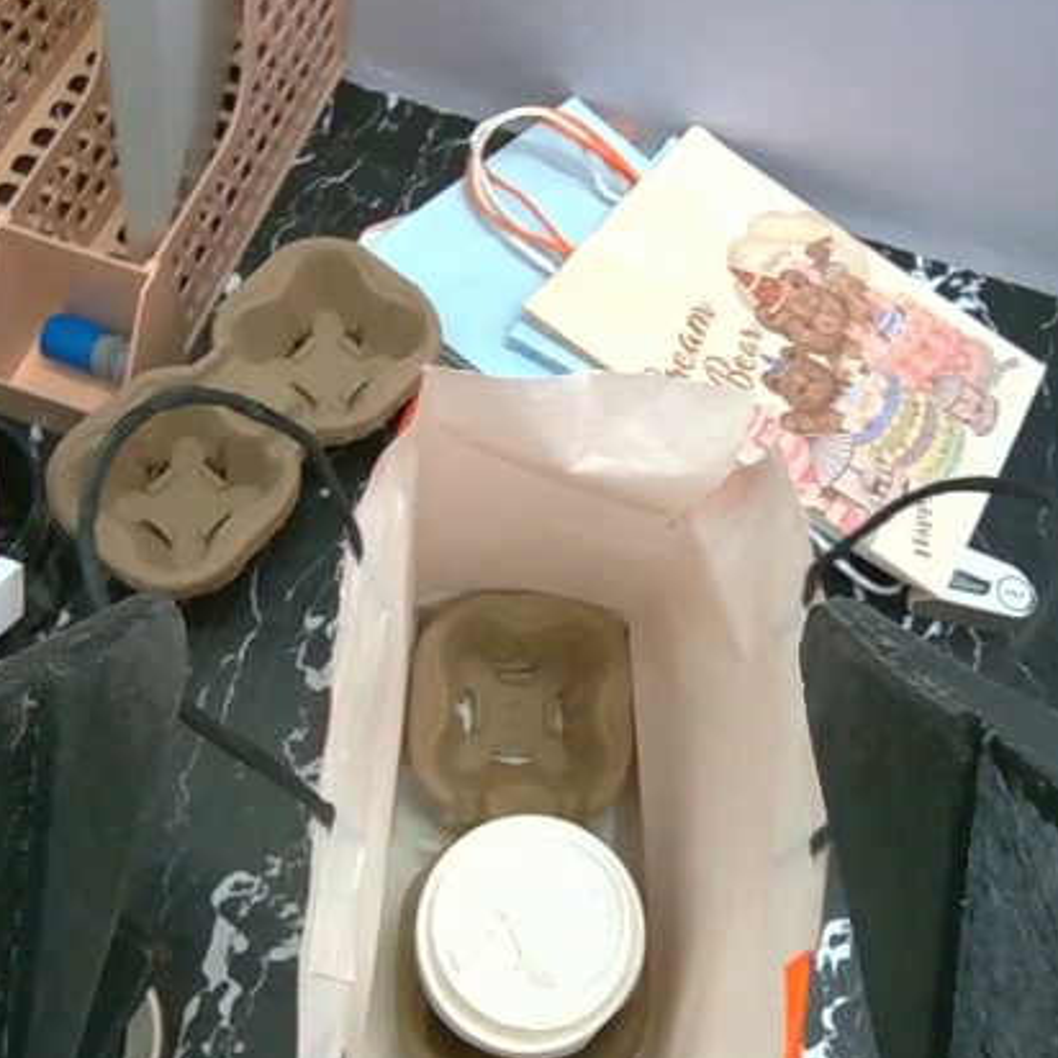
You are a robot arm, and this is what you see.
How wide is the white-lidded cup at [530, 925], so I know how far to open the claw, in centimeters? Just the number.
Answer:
8.9
